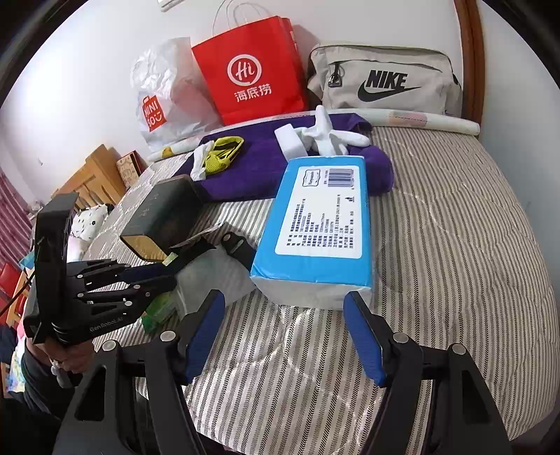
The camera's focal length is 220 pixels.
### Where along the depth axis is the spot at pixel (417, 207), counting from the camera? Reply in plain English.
The spot at pixel (417, 207) has a depth from the camera of 22.9 cm.

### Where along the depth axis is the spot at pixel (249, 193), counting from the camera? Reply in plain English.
The spot at pixel (249, 193) has a depth from the camera of 29.3 cm.

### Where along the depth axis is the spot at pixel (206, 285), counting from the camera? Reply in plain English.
The spot at pixel (206, 285) has a depth from the camera of 22.4 cm.

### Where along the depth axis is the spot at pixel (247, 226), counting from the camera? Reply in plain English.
The spot at pixel (247, 226) has a depth from the camera of 27.6 cm.

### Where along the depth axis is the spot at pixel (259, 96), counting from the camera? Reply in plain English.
The spot at pixel (259, 96) has a depth from the camera of 43.7 cm.

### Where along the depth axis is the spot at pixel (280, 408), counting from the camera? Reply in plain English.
The spot at pixel (280, 408) has a depth from the camera of 13.7 cm.

